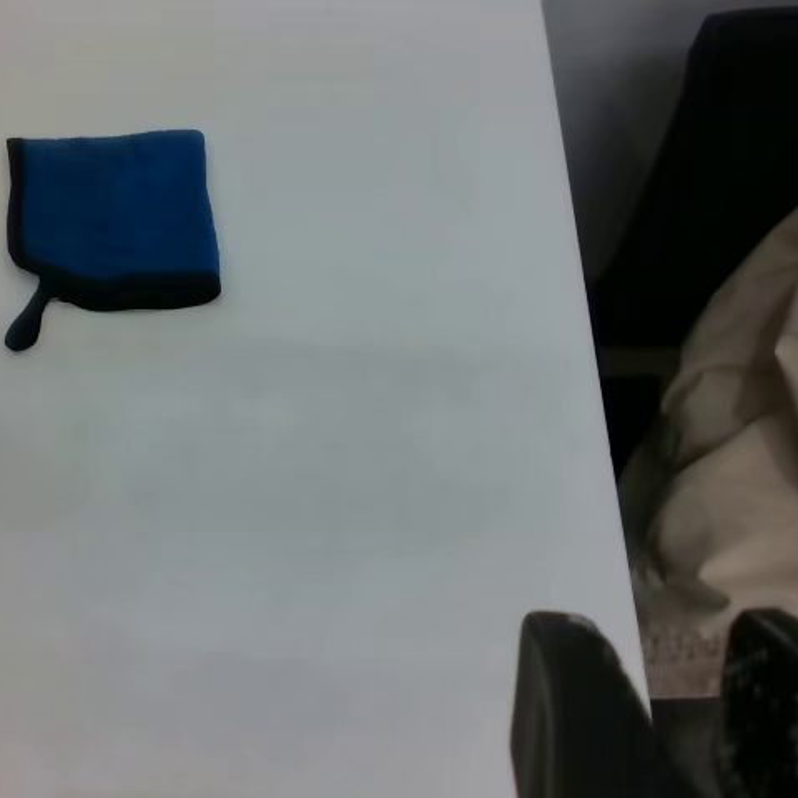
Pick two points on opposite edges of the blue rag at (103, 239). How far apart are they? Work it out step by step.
Actual size ≈ 11.3 cm
Opposite edges: (9, 244), (215, 234)
Size in the image = √((215 - 9)² + (244 - 234)²) = 206 px
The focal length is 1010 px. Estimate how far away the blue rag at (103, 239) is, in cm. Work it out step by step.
Distance = focal length × actual size / size in the image = 1010 × 11.3 / 206 = 55.4 cm
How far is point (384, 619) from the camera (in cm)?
47.3
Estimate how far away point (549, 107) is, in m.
0.64
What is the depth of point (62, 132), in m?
0.60
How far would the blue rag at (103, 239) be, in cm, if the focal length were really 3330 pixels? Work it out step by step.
Distance = focal length × actual size / size in the image = 3330 × 11.3 / 206 = 182.7 cm
